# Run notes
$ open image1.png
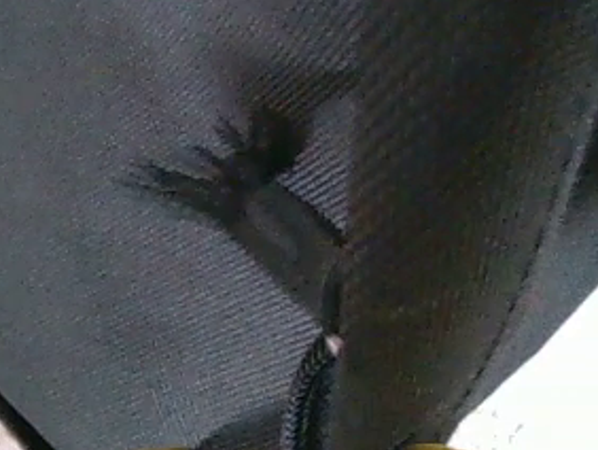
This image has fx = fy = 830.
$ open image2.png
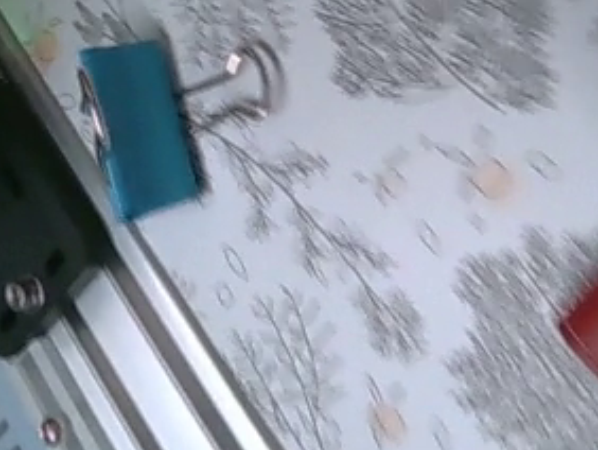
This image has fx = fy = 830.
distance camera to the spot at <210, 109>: 24.8 centimeters
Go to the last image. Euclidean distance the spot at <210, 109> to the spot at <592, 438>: 13.7 centimeters
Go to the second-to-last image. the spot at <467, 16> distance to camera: 6.8 centimeters
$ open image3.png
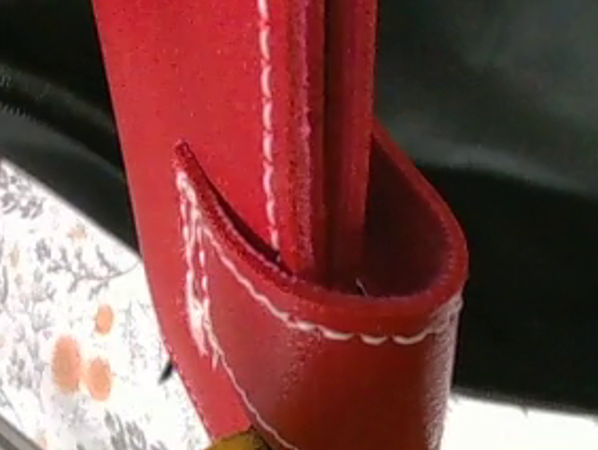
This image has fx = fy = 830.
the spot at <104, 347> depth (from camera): 54.7 centimeters
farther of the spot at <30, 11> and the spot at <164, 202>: the spot at <30, 11>
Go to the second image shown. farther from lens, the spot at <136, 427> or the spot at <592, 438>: the spot at <136, 427>
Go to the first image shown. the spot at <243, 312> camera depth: 13.3 centimeters
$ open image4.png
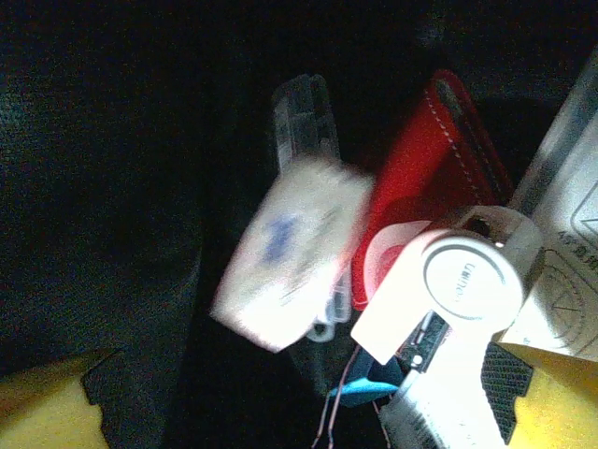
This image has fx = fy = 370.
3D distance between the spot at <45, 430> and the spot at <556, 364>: 10.0 centimeters
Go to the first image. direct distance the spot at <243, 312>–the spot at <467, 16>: 7.6 centimeters
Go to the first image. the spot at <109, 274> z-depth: 16.2 centimeters
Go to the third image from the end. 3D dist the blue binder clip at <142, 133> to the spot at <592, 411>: 14.4 centimeters
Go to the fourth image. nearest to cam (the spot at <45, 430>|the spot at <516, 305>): the spot at <45, 430>
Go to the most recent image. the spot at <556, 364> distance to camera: 7.5 centimeters
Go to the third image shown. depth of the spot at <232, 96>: 7.5 centimeters
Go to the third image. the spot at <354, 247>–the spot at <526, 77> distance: 26.6 centimeters
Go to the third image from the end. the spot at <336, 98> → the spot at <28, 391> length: 17.0 centimeters
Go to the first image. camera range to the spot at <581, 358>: 16.5 centimeters
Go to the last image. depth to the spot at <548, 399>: 7.1 centimeters
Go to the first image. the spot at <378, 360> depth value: 8.4 centimeters
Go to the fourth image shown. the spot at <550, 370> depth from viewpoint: 7.2 centimeters
